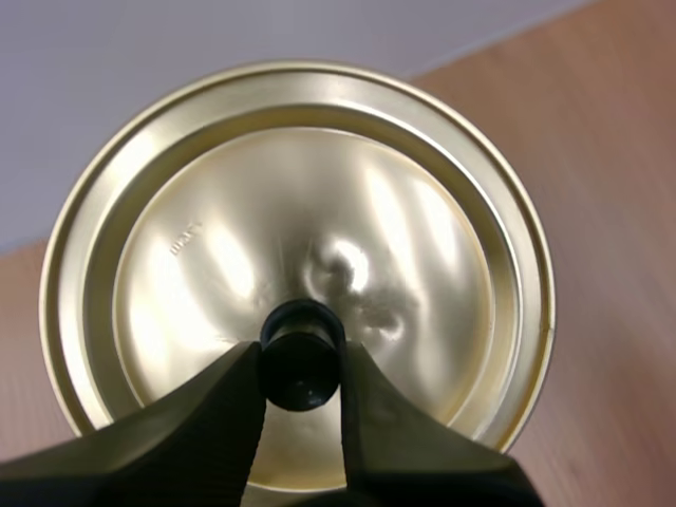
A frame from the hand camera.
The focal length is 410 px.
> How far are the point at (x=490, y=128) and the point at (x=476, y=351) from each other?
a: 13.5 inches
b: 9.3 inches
b: 9.3 inches
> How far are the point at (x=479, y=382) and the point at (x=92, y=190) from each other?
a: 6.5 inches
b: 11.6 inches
a: 6.5 inches
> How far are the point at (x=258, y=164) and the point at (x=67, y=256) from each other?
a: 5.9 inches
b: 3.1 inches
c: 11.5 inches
b: 3.1 inches
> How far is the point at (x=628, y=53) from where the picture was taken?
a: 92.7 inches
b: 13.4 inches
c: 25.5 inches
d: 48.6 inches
b: 13.4 inches
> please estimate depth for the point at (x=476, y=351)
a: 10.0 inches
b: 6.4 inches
b: 6.4 inches
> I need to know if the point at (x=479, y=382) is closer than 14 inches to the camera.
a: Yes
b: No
a: Yes
